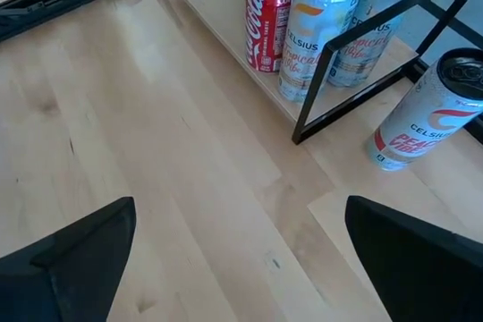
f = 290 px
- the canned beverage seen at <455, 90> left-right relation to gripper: right
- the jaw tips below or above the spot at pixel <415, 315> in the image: above
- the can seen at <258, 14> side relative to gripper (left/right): right
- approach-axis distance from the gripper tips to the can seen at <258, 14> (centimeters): 25.2
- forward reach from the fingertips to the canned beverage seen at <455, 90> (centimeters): 14.7
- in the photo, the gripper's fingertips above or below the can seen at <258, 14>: below
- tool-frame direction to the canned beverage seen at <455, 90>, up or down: up
